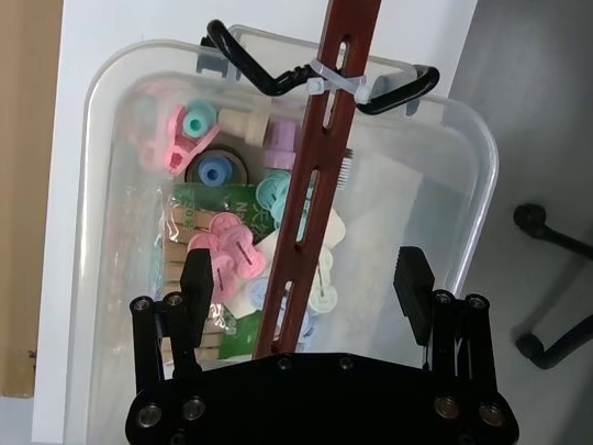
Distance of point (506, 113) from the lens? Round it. 106 cm.
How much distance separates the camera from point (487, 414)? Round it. 11 cm.
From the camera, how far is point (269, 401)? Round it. 11 cm.
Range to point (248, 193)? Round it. 31 cm.
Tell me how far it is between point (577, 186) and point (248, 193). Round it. 113 cm.
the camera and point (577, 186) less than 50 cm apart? No.
